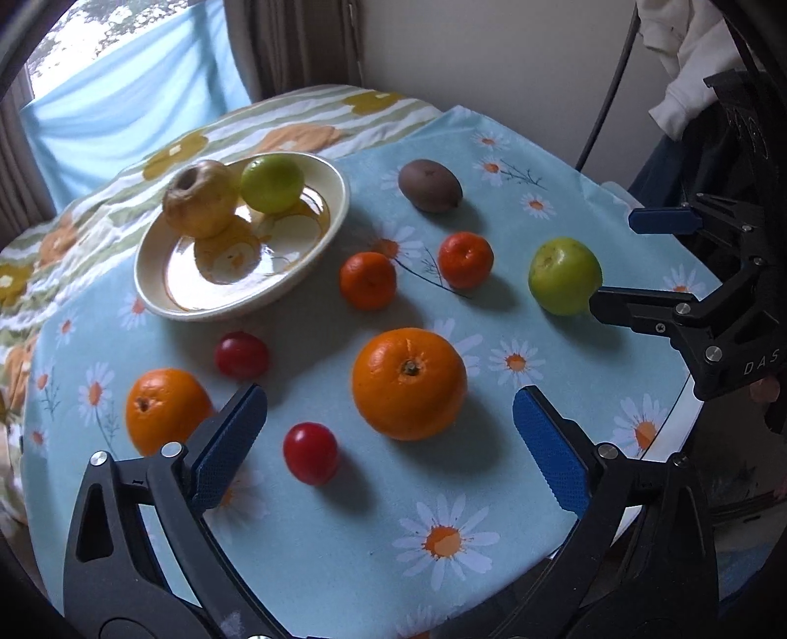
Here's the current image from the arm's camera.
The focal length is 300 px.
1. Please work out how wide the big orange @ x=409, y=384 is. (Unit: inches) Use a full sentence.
To fit around the big orange @ x=409, y=384, the fingers should spread 2.2 inches.
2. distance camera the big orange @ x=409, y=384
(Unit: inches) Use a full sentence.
The range from the camera to the big orange @ x=409, y=384 is 5.0 inches.
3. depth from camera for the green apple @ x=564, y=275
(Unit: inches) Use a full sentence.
The camera is separated from the green apple @ x=564, y=275 by 6.5 inches.
